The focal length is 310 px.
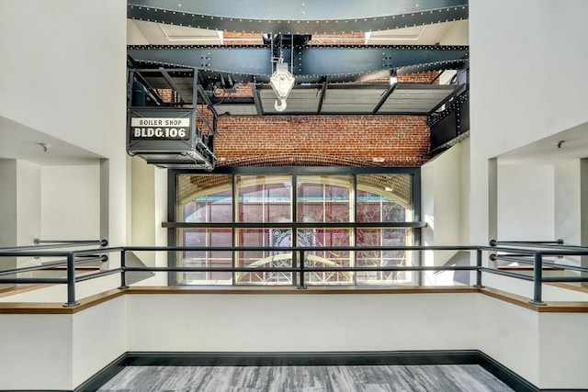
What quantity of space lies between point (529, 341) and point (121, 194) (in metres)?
4.23

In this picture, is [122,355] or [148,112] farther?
[148,112]

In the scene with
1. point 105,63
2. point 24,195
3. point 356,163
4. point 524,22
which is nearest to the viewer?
point 524,22

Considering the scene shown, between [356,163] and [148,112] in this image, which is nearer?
[148,112]

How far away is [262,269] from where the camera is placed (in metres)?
2.97

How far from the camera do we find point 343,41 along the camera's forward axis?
594 cm

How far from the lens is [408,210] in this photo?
20.7ft

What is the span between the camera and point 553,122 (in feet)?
8.22

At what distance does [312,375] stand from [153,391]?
1314mm

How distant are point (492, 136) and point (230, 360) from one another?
3488mm

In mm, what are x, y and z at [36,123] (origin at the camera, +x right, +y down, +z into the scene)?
(-2054, -579, 2473)

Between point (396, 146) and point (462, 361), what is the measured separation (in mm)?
4247

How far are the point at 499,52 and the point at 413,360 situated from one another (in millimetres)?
3155

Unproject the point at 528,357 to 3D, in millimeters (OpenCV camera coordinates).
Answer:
(1796, 1237, 2373)

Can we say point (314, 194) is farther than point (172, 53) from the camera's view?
Yes

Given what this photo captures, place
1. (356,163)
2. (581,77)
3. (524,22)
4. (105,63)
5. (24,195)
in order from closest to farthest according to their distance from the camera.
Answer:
(581,77), (524,22), (105,63), (24,195), (356,163)

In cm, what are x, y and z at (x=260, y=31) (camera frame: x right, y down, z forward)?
(-37, -182, 344)

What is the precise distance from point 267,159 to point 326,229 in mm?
1856

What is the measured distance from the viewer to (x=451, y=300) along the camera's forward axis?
9.71ft

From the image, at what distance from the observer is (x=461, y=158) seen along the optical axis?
544cm

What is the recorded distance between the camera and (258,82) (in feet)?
14.3

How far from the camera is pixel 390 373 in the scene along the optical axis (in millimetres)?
2762

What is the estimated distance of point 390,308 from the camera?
2.94 m
